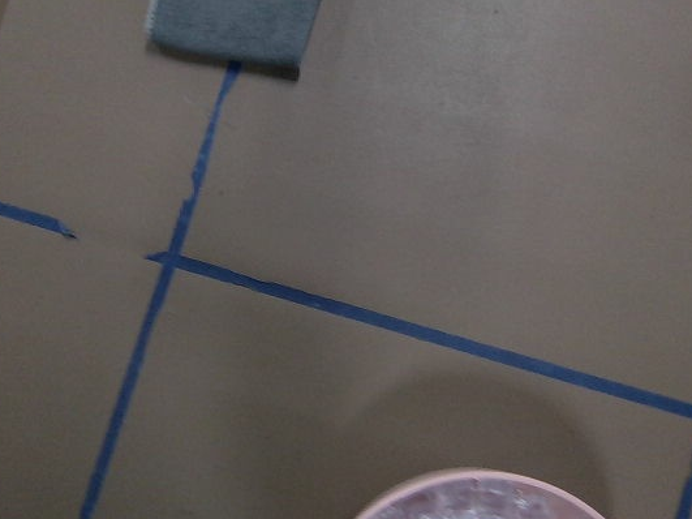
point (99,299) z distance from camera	0.441 meters.
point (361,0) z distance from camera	0.454 meters.
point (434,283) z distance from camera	0.437 meters.
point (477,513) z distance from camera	0.364 meters.
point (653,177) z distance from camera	0.439 meters.
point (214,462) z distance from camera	0.430 meters.
